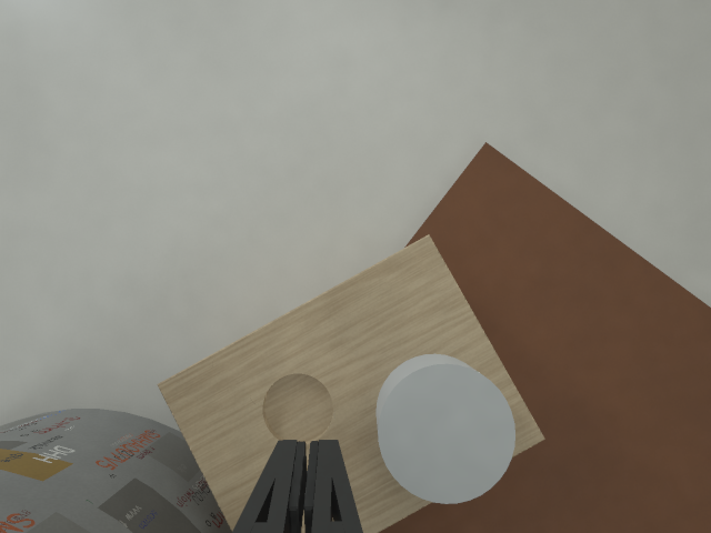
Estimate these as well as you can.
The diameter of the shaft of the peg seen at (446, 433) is 0.038 m.
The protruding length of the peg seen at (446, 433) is 0.021 m.
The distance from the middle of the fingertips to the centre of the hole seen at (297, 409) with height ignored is 0.009 m.
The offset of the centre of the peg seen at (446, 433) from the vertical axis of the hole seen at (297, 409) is 0.045 m.
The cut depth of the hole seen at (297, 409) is 0.003 m.
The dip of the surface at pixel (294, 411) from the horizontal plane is 0°.
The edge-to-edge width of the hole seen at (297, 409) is 0.023 m.
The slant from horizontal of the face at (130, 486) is 90°.
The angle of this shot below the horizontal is 86°.
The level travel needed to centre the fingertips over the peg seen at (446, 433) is 0.036 m.
